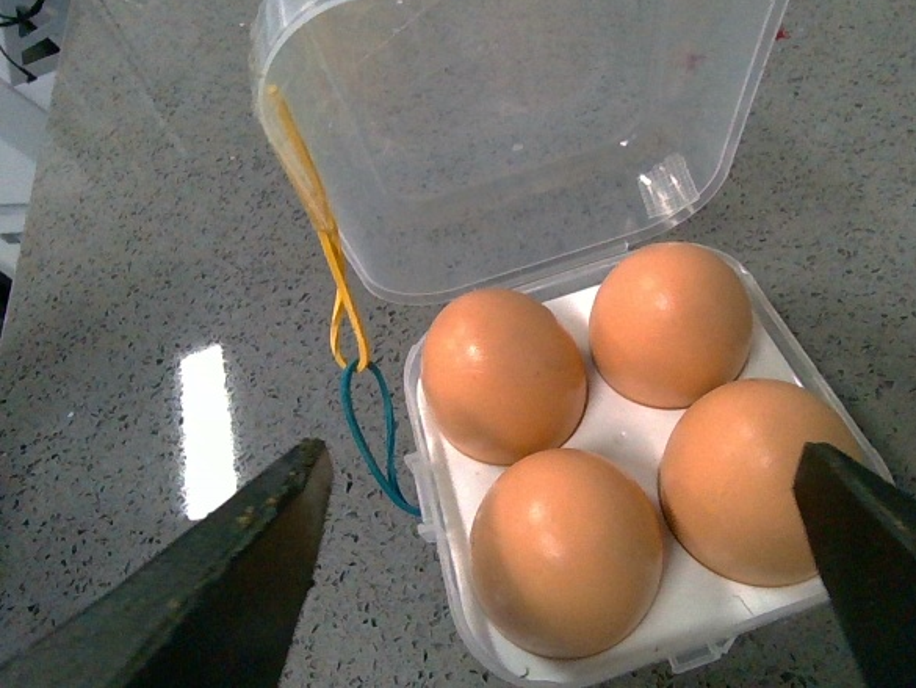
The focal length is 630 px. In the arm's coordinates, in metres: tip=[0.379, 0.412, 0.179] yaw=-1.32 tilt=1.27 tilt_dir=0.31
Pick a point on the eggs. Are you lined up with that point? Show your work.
Eggs: pixel (559, 461)
Spot straight below the gripper: (561, 515)
Error right in the image ≈ 0.000 m
Error up in the image ≈ 0.011 m
Image right, in the arm's axes = (cos(yaw), sin(yaw)) = (cos(-1.32), sin(-1.32)) = (0.248, -0.969)
Image up, in the arm's axes = (-sin(yaw), cos(yaw)) = (0.969, 0.248)
Move = error right · image right + error up · image up = 0.000 · (0.248, -0.969) + 0.011 · (0.969, 0.248) = (0.011, 0.003) m
Target = tip + move = (0.379, 0.412) + (0.011, 0.003) = (0.390, 0.415) m
Distance to move = √(0.011² + 0.003²) = 0.011 m
Lined up (within 0.02 m)? 0.011 < 0.02, so yes
